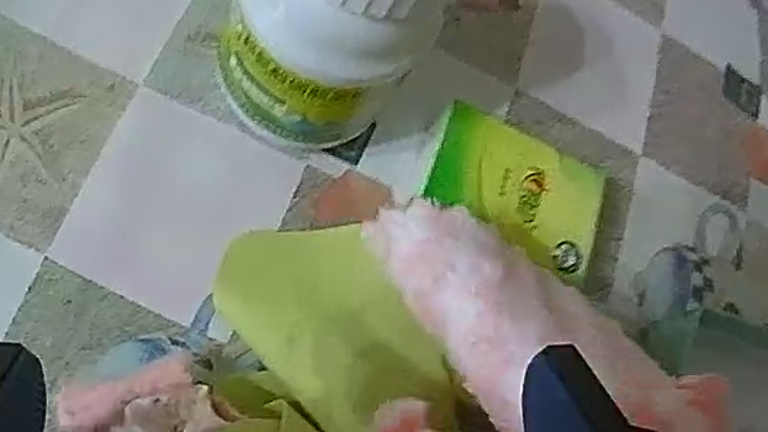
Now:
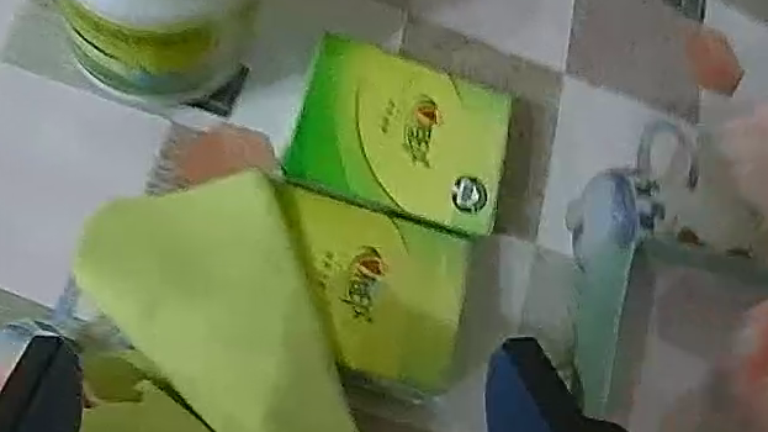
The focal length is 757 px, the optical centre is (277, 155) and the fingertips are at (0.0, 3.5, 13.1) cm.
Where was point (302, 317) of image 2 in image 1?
[426, 354]
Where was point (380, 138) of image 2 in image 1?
[497, 201]
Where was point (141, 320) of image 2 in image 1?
[279, 344]
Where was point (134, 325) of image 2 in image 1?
[272, 348]
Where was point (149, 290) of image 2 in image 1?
[287, 317]
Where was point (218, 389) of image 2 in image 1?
[346, 412]
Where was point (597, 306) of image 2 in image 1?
[657, 363]
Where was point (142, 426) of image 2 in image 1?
out of view
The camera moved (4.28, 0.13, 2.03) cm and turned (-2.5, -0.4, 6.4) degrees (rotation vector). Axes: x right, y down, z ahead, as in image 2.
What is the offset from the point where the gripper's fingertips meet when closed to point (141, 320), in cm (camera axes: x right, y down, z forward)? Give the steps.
In image 1: (279, 344)
Lens distortion: small
Without the rotation = (279, 344) rotated by (2.5, 0.4, -6.4) degrees = (303, 308)
Disparity in x = 303 − 141 = 162 px
Pixels from centre = 303 − 277 = 26 px
Depth = (focal length × move right − pixels from centre × move ahead) / disparity = (757 × 4.28 − 26 × 2.03) / 162 = (3239.96 − 52.78) / 162 = 3187.18 / 162 = 19.7 cm
Right of the camera ≈ -3.7 cm
Down from the camera ≈ 4.4 cm
Offset = (right, down, depth) − fingertips = (-3.7, 4.4, 19.7) − (0.0, 3.5, 13.1) = (-3.7, 0.9, 6.6) cm
If I closed now, would that point be between the fingertips? no
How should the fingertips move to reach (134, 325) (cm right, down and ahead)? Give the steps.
In image 1: (272, 348)
Lens distortion: small
Without the rotation = (272, 348) rotated by (2.5, 0.4, -6.4) degrees = (297, 312)
Disparity in x = 297 − 134 = 163 px
Pixels from centre = 297 − 277 = 20 px
Depth = (focal length × move right − pixels from centre × move ahead) / disparity = (757 × 4.28 − 20 × 2.03) / 163 = (3239.96 − 40.6) / 163 = 3199.36 / 163 = 19.6 cm
Right of the camera = (x − centre x) × depth / focal length = (134 − 277) × 19.6 / 757 = -3.7 cm
Down from the camera = (y − centre y) × depth / focal length = (325 − 155) × 19.6 / 757 = 4.4 cm
Offset = (right, down, depth) − fingertips = (-3.7, 4.4, 19.6) − (0.0, 3.5, 13.1) = (-3.7, 0.9, 6.5) cm
If I closed now, would that point be between the fingertips? no
